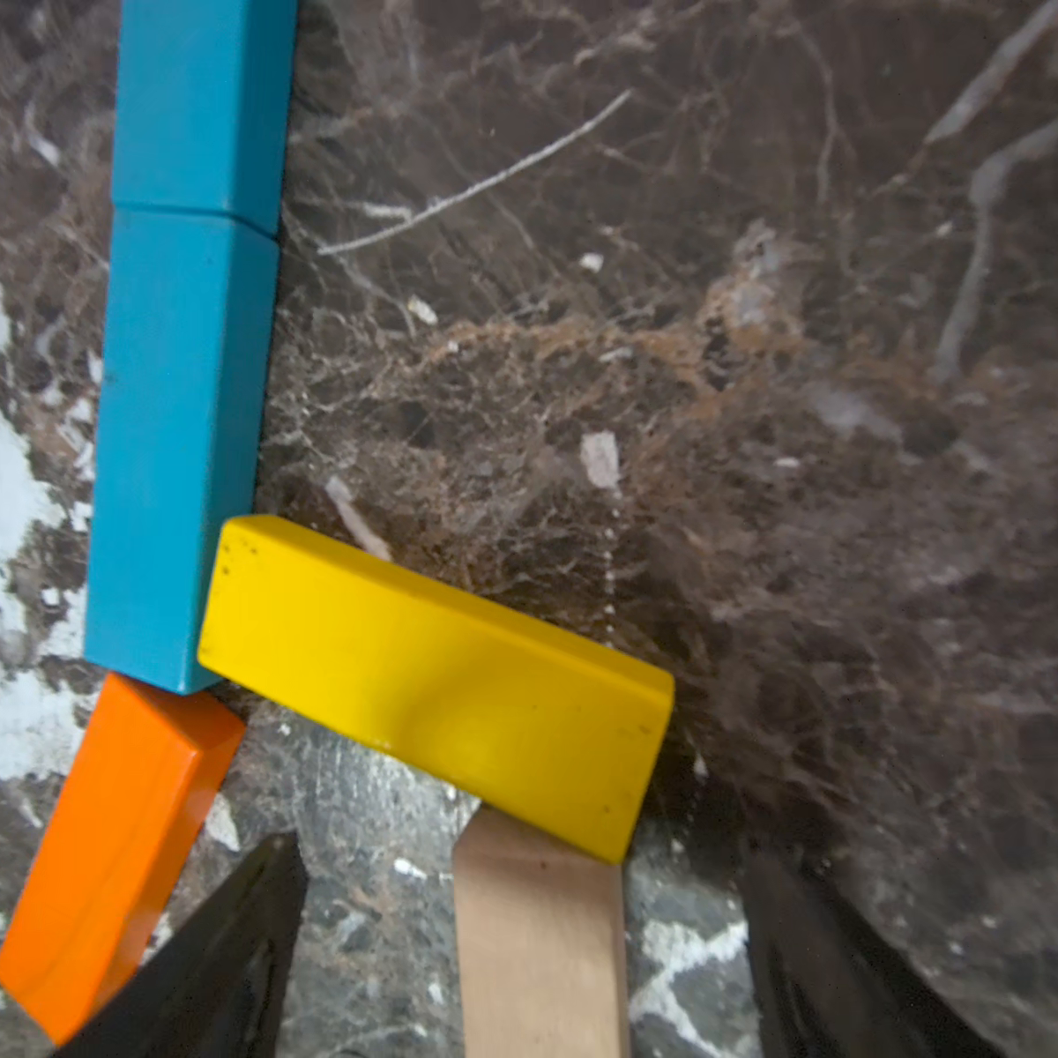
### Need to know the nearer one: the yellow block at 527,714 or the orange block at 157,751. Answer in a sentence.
Comparing the yellow block at 527,714 with the orange block at 157,751, the nearer to the camera is the yellow block.

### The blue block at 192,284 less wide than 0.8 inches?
No

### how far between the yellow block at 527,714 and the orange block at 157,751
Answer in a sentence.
distance from the yellow block at 527,714 to the orange block at 157,751 is roughly 3 inches

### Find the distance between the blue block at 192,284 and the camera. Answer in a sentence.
The camera sees the blue block at 192,284 at a depth of 4 inches.

